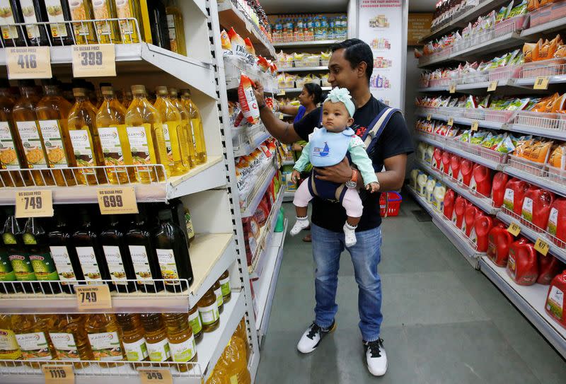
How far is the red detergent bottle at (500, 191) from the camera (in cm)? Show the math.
Endpoints: (502, 172), (493, 206)
Real span ≈ 31.2 cm
Span in the image = √((502 − 493)² + (206 − 172)²) = 35 px
Focal length ≈ 310 px
Distance = focal length × real span / span in the image = 310 × 31.2 / 35 = 276.3 cm
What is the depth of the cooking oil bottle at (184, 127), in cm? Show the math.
Endpoints: (174, 88), (194, 167)
Real span ≈ 33.7 cm
Span in the image = √((194 − 174)² + (167 − 88)²) = 81 px
Distance = focal length × real span / span in the image = 310 × 33.7 / 81 = 129.0 cm
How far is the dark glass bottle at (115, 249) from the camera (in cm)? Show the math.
Endpoints: (108, 215), (124, 292)
Real span ≈ 28.4 cm
Span in the image = √((124 − 108)² + (292 − 215)²) = 79 px
Distance = focal length × real span / span in the image = 310 × 28.4 / 79 = 111.4 cm
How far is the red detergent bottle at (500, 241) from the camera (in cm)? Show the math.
Endpoints: (504, 225), (493, 263)
Real span ≈ 33.0 cm
Span in the image = √((504 − 493)² + (263 − 225)²) = 40 px
Distance = focal length × real span / span in the image = 310 × 33.0 / 40 = 255.8 cm
